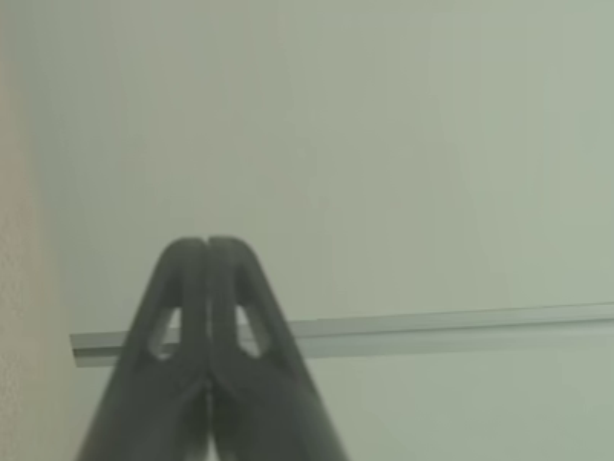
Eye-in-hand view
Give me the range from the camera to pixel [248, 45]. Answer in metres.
0.606
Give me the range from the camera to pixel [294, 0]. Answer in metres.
0.593
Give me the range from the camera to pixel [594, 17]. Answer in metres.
0.602
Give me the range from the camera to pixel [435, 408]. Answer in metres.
0.801
